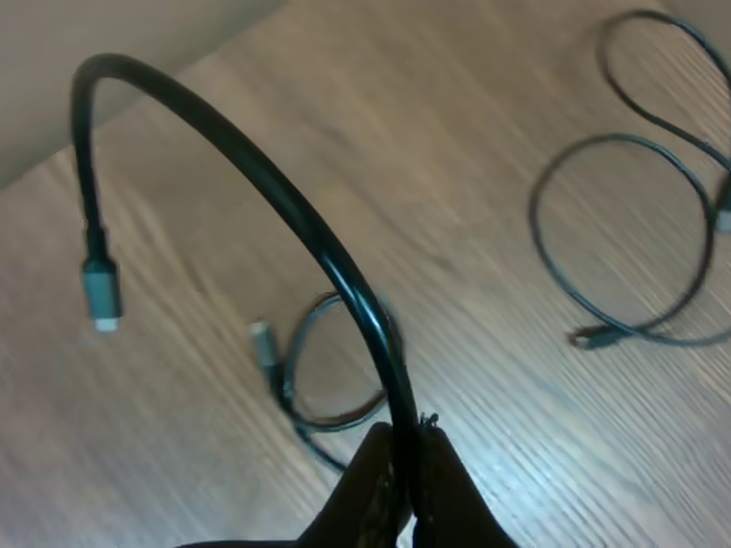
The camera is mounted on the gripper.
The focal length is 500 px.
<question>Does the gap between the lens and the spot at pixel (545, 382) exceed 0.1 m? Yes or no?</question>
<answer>yes</answer>
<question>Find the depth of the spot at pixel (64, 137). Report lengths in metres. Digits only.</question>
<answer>0.322</answer>
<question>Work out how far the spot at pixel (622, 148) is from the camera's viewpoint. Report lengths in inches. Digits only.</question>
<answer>12.9</answer>
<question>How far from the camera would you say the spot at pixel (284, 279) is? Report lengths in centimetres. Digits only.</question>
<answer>30.9</answer>
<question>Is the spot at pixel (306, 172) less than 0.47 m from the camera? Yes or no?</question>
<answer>yes</answer>
